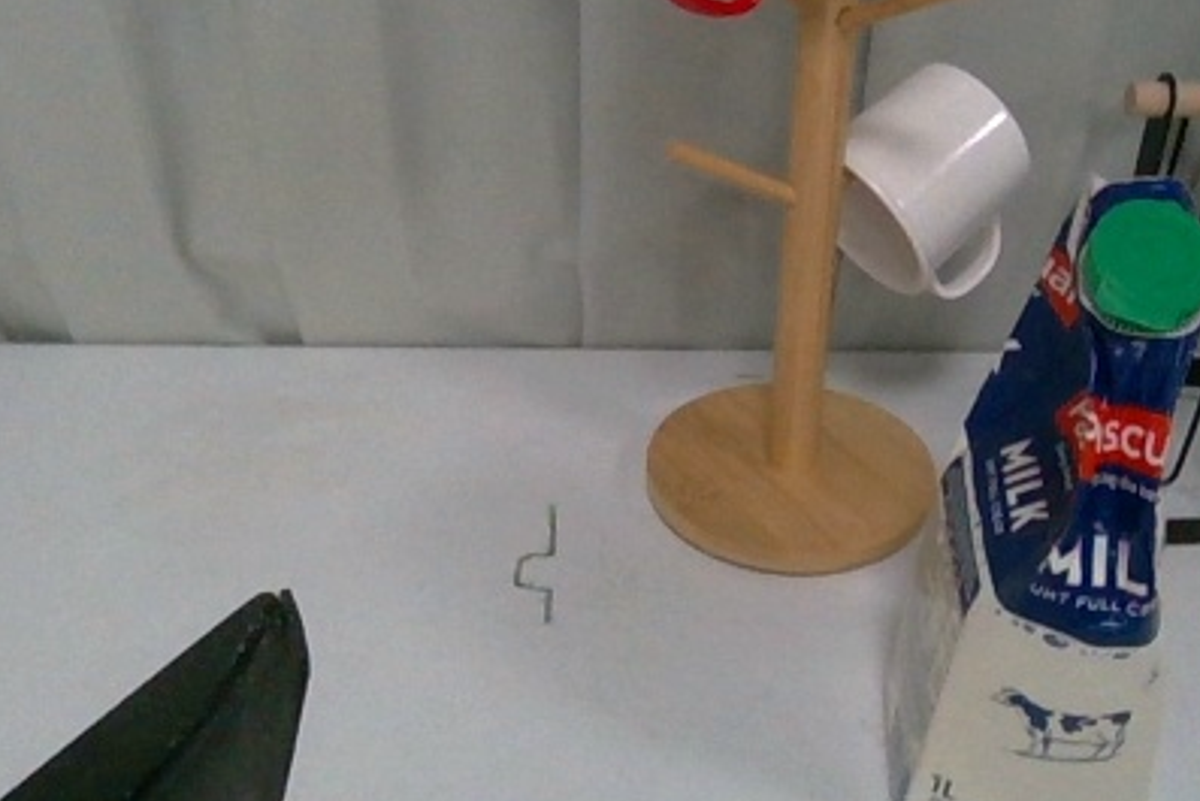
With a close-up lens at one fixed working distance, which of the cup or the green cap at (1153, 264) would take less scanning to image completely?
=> the green cap
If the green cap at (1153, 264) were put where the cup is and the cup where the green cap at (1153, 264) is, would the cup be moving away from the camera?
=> no
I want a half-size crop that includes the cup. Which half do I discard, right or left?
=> left
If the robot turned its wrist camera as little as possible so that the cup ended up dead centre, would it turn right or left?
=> right
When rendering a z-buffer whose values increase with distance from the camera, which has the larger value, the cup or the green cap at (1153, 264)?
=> the cup
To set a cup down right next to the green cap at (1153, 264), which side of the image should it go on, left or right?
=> right
